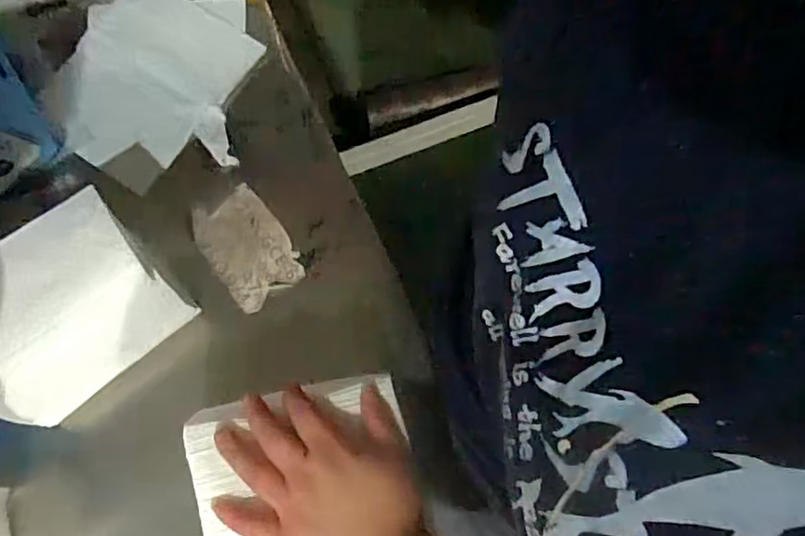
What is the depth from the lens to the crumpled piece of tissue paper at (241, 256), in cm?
55.7
